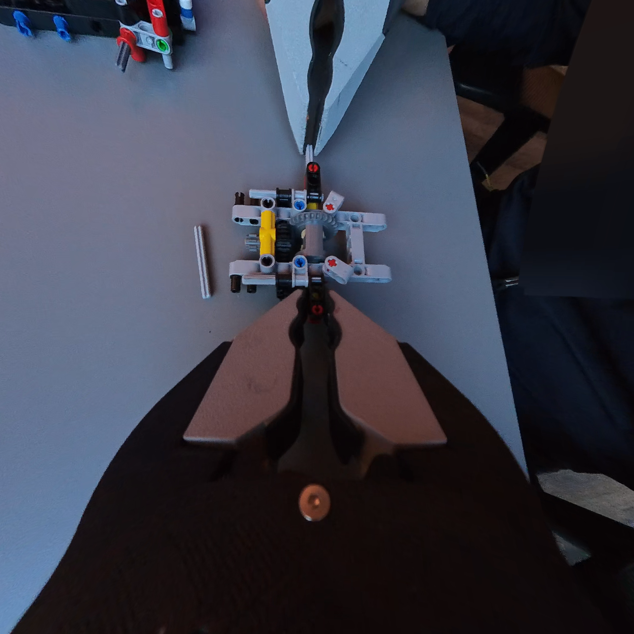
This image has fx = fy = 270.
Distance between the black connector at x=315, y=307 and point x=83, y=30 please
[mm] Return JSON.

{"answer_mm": 199}

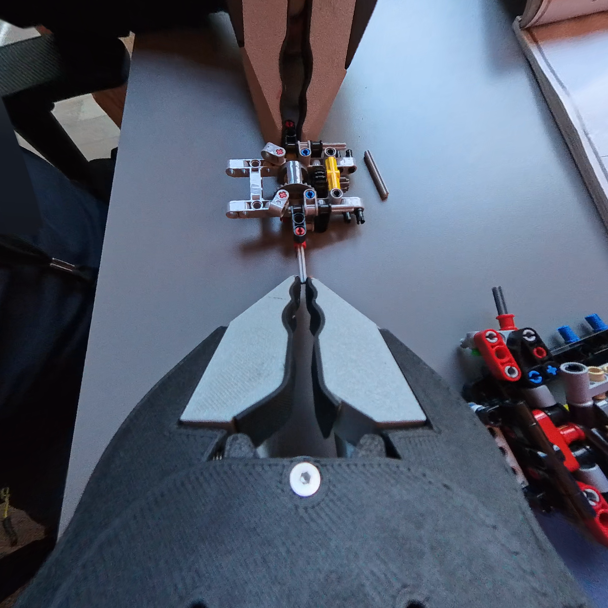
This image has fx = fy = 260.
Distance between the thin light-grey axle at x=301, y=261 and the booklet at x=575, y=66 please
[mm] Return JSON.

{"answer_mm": 235}

